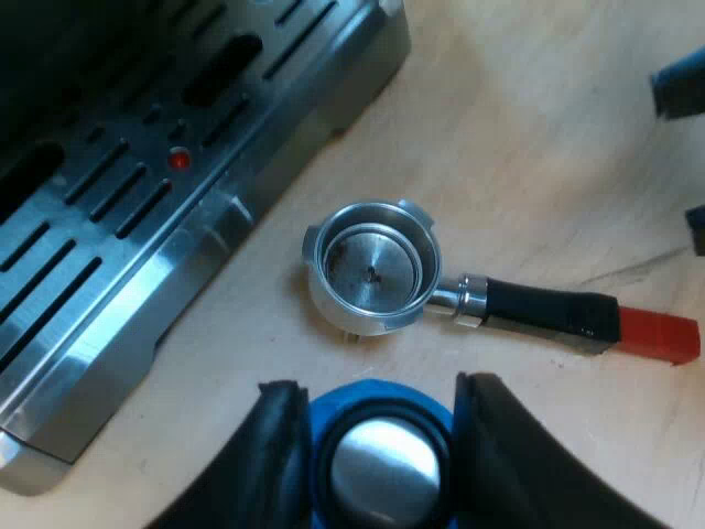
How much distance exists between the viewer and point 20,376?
0.934ft

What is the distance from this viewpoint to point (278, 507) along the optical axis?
8.6 centimetres

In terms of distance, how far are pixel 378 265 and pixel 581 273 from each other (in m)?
0.126

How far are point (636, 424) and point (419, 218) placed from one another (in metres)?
0.157

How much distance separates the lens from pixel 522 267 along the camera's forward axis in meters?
0.377

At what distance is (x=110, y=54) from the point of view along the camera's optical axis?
1.159 feet

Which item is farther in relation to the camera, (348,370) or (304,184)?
(304,184)

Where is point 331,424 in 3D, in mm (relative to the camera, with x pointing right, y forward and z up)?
(-5, 108, -23)

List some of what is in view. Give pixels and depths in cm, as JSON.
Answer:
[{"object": "tamper", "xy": [380, 463], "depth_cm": 10.6}]

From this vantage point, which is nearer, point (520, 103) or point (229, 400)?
point (229, 400)

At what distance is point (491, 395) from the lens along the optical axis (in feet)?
0.345

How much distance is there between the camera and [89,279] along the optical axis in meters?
0.304

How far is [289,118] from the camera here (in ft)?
1.132

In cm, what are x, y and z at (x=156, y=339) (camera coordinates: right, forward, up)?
(-9.9, 32.4, -2.9)

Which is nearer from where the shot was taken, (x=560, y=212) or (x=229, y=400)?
(x=229, y=400)

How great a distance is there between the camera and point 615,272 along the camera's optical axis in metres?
0.378

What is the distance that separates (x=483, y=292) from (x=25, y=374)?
8.25 inches

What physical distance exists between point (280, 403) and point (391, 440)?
19 mm
